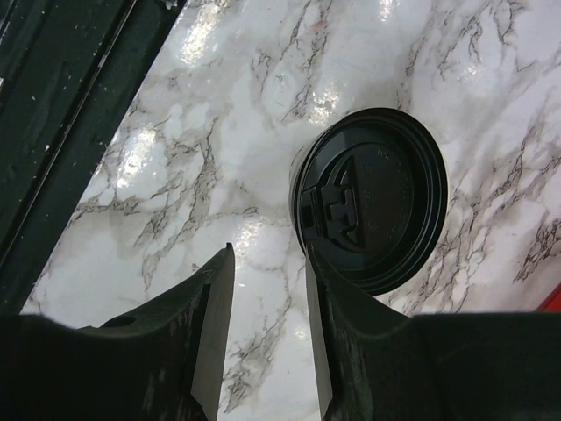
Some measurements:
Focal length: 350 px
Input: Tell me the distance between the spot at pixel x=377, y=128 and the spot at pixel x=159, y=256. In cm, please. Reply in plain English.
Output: The spot at pixel x=377, y=128 and the spot at pixel x=159, y=256 sit about 21.1 cm from each other.
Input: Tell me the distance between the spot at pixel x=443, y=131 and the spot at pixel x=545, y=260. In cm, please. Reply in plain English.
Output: The spot at pixel x=443, y=131 and the spot at pixel x=545, y=260 sit about 16.9 cm from each other.
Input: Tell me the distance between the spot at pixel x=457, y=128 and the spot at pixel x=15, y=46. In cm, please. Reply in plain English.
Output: The spot at pixel x=457, y=128 and the spot at pixel x=15, y=46 sit about 34.9 cm from each other.
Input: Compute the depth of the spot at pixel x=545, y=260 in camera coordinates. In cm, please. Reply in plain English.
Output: The spot at pixel x=545, y=260 appears at a camera distance of 32.8 cm.
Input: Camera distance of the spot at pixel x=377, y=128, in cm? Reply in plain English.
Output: In this image, the depth of the spot at pixel x=377, y=128 is roughly 17.0 cm.
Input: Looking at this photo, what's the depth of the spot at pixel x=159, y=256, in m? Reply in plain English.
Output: In this image, the depth of the spot at pixel x=159, y=256 is roughly 0.293 m.
